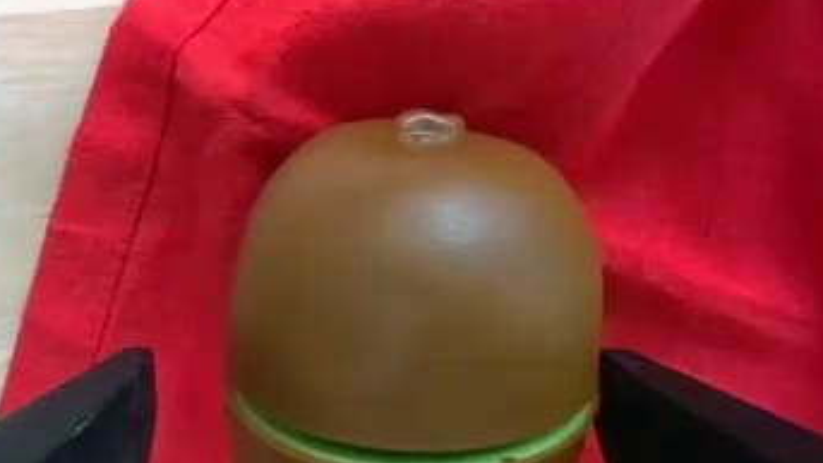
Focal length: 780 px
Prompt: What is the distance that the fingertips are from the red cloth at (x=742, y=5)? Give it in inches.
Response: 3

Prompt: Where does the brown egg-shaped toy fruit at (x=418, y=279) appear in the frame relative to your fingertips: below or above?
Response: Above

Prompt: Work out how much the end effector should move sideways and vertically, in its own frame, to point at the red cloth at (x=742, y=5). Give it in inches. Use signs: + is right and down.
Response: 2, -2

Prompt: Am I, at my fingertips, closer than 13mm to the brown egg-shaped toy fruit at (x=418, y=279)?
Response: No

